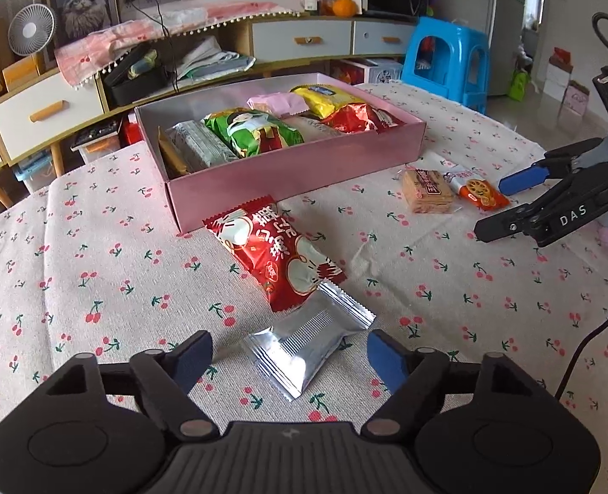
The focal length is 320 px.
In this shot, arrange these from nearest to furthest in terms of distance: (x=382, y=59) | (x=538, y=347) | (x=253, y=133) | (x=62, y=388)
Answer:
(x=62, y=388), (x=538, y=347), (x=253, y=133), (x=382, y=59)

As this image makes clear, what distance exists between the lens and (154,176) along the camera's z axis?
275mm

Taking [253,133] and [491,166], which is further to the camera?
[491,166]

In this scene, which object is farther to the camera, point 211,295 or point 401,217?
point 401,217

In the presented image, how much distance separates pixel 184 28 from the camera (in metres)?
0.78

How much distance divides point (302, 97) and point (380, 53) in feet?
4.19

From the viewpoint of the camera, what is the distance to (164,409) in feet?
0.20

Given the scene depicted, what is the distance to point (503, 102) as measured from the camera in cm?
170.5

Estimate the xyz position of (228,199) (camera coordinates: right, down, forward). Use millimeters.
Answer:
(-53, -34, 219)

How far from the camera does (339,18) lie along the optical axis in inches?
41.23

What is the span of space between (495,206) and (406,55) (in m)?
1.34

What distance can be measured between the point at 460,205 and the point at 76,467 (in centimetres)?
29.5

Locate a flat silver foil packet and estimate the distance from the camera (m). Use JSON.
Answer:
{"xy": [309, 347], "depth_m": 0.149}

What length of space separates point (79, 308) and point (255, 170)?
0.507ft

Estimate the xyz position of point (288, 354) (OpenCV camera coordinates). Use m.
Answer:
(-0.007, 0.052, 0.147)

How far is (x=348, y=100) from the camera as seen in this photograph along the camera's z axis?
314 mm

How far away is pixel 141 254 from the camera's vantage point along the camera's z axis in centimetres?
20.1

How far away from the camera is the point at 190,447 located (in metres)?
0.05
